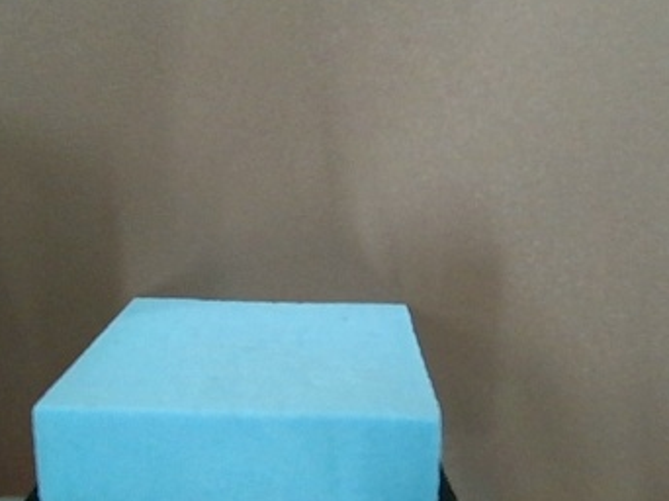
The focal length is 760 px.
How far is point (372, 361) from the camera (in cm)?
12.9
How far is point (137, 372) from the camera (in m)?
0.12
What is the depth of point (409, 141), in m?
0.16
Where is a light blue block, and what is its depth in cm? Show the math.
Location: (237, 455)
Opposite edges: (40, 480), (437, 480)
Apparent span = 437 - 40 = 397 px
Actual span: about 5.7 cm
Depth = focal length * actual span / apparent span = 760 * 5.7 / 397 = 10.9 cm
